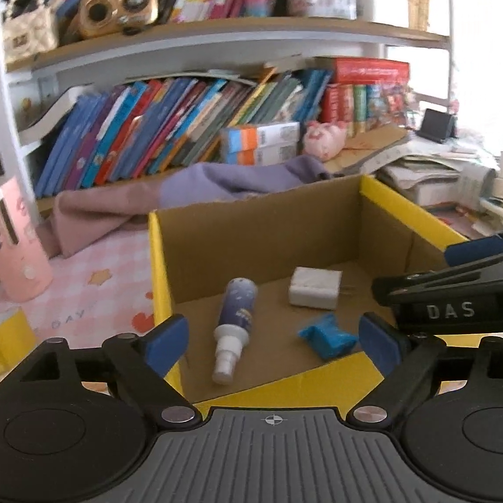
the white charger cube at (314,288) width (real):
5.1 cm
distance from the white charger cube at (314,288) to the pink cylinder at (5,226):
37.5 cm
